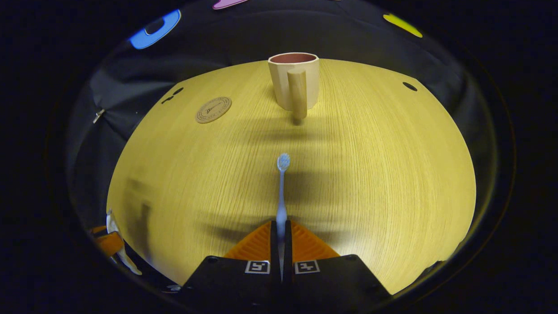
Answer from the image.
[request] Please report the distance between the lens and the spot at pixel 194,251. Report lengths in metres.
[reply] 0.135
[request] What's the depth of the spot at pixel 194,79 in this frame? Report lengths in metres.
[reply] 0.465
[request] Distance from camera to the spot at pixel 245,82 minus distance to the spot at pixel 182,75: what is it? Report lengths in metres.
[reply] -0.135
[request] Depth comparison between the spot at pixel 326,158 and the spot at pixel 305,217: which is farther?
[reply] spot at pixel 326,158
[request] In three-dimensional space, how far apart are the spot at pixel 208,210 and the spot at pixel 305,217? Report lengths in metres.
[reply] 0.127
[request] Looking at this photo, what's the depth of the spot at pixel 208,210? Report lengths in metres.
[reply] 0.168
